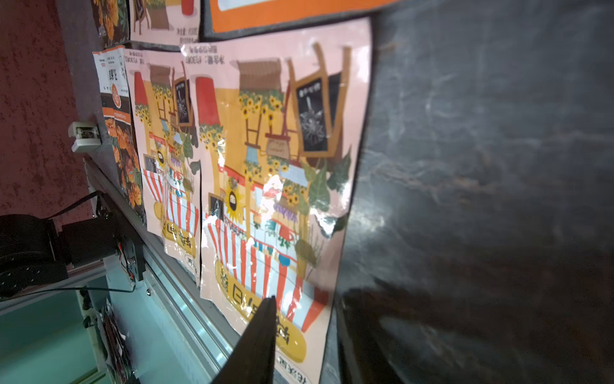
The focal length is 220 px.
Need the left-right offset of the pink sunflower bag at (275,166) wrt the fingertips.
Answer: left by 1.4 centimetres
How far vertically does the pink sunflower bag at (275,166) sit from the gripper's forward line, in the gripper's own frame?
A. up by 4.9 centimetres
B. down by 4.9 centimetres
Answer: A. up by 4.9 centimetres
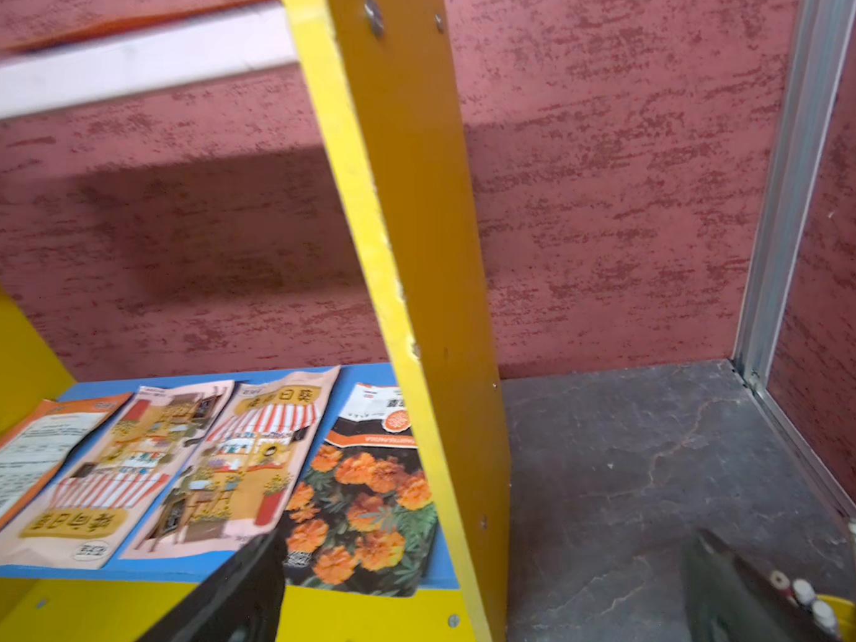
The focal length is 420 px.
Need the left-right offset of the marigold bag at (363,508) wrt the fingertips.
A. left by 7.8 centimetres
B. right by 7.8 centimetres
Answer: A. left by 7.8 centimetres
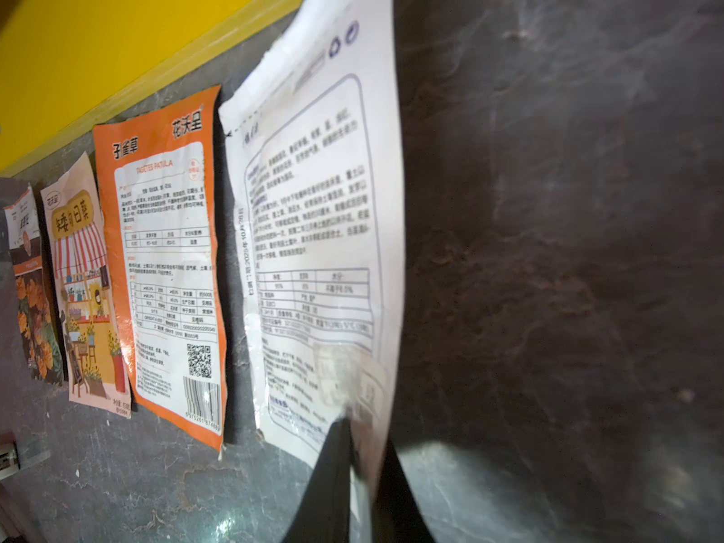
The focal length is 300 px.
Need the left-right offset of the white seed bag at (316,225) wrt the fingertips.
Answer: left by 1.4 centimetres
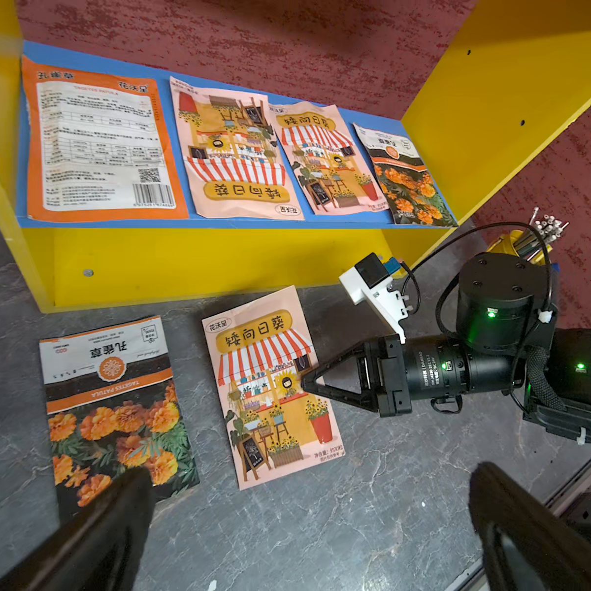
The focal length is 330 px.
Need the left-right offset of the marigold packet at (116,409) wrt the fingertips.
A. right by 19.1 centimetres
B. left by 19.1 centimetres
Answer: B. left by 19.1 centimetres
